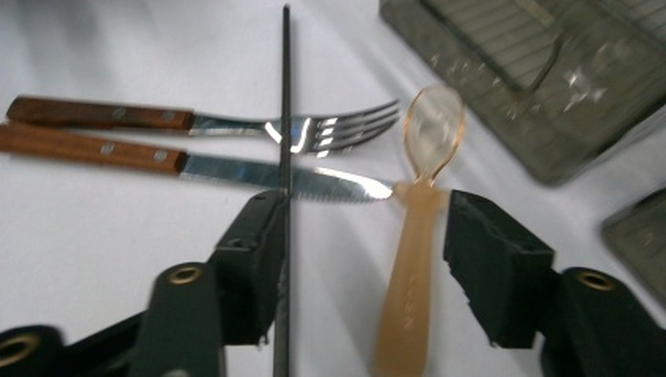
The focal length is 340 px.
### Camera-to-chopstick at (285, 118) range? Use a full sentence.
The range from the camera to the chopstick at (285, 118) is 177 millimeters.

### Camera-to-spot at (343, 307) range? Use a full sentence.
The range from the camera to the spot at (343, 307) is 137 millimeters.

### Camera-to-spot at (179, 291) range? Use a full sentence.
The range from the camera to the spot at (179, 291) is 62 millimeters.

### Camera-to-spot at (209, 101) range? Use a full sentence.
The range from the camera to the spot at (209, 101) is 189 millimeters.

